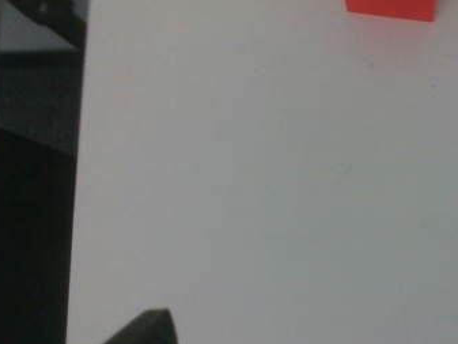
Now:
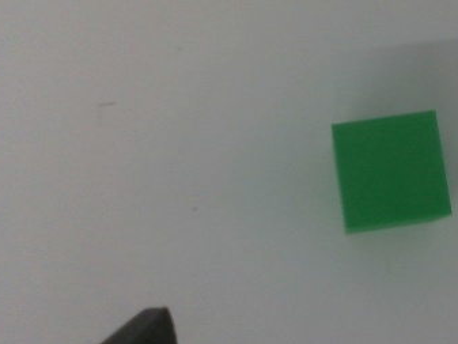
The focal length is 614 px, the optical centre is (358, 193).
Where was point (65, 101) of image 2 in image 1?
out of view
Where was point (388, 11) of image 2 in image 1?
out of view
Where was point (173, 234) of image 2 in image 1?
out of view
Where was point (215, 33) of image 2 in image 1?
out of view
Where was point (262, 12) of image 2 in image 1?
out of view
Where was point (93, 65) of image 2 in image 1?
out of view
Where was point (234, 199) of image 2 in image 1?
out of view
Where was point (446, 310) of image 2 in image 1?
out of view
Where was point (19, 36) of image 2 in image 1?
out of view
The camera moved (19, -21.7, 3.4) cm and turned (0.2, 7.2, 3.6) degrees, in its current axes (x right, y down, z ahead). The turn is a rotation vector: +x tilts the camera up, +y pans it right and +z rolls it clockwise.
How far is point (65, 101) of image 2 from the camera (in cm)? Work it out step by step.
Match in image 1: out of view, so can't triangulate
Depth by eye ≈ 33.5 cm
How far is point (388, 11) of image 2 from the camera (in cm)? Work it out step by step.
Match in image 1: out of view, so can't triangulate
Depth by eye ≈ 34.5 cm
